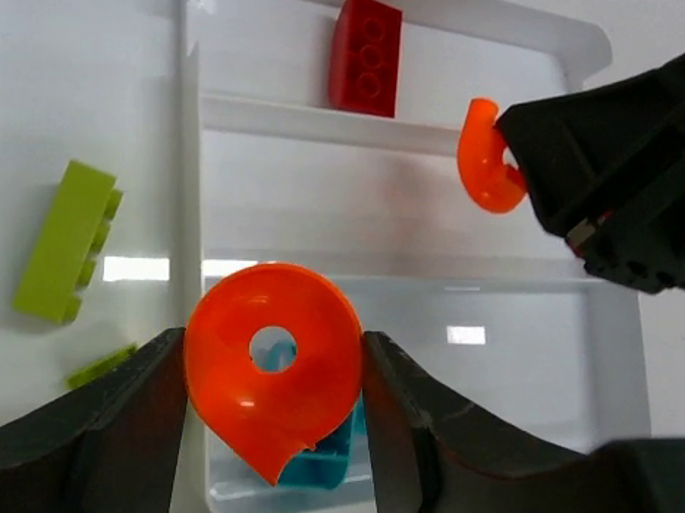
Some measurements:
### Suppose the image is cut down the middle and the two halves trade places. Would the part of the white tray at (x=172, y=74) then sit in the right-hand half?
Yes

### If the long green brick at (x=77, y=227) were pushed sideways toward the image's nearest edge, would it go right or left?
Left

